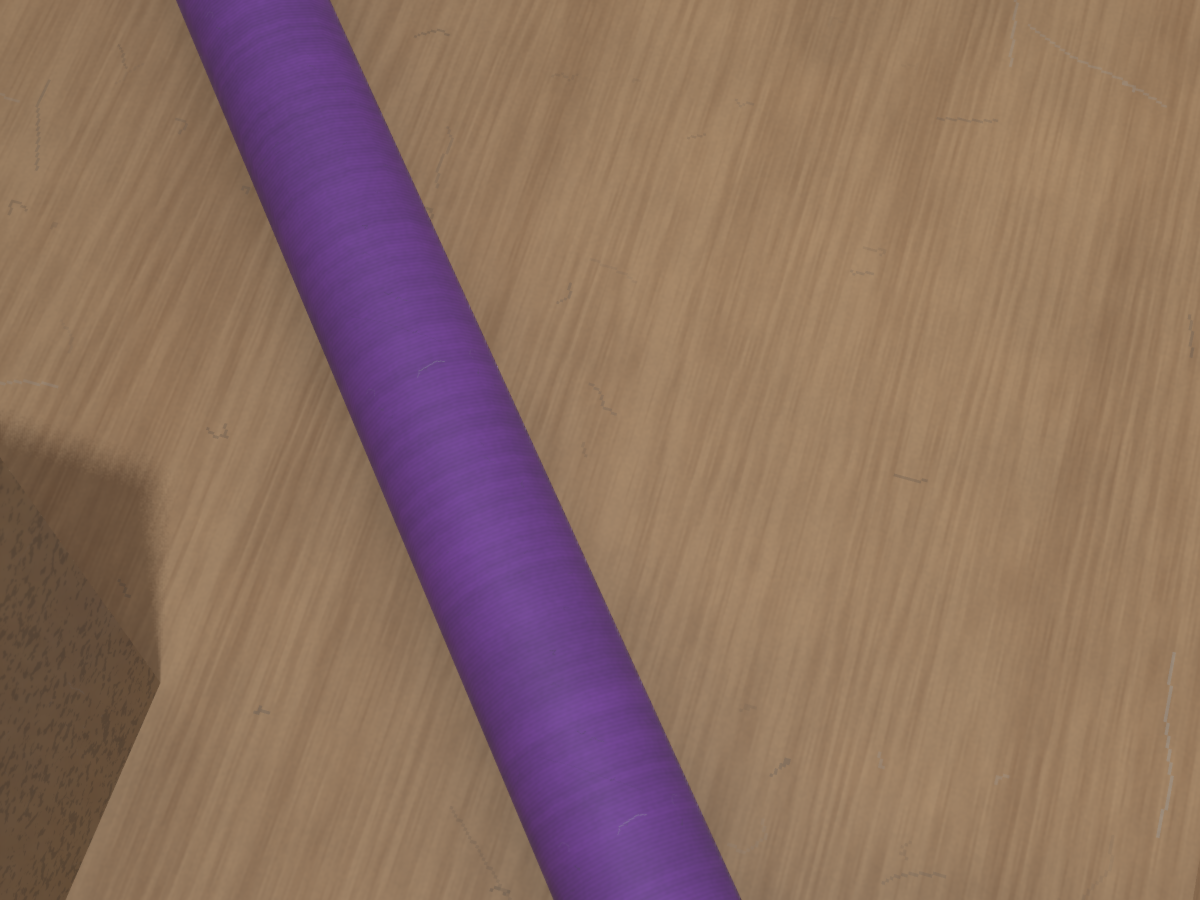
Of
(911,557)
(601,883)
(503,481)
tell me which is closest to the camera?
(601,883)

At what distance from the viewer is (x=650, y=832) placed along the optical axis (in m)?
0.271

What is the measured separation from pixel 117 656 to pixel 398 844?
0.170 ft

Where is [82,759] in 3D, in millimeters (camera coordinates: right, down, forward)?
(-75, 45, 280)

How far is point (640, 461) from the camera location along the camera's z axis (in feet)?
1.053

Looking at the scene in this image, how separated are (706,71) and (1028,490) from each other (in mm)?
97

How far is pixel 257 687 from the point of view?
0.305 meters

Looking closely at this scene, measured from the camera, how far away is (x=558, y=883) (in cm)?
27.5

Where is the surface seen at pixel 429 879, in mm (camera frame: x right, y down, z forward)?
(-26, 65, 294)

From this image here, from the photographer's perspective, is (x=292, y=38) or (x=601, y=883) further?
(x=292, y=38)

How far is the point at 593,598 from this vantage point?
290mm

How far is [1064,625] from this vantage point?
310 mm

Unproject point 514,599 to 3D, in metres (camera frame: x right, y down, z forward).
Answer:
(-0.013, 0.022, 0.285)

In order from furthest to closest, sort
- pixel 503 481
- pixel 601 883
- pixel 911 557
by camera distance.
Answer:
pixel 911 557, pixel 503 481, pixel 601 883

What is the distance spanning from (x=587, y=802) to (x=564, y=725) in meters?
0.012

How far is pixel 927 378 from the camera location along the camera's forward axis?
1.074 ft

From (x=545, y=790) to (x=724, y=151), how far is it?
0.127 meters

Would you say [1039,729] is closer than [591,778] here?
No

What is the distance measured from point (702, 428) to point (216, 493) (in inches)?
3.20

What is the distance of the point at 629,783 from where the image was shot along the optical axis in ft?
0.899

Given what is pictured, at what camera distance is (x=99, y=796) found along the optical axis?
0.961 ft

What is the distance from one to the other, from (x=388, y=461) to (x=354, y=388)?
0.014 meters
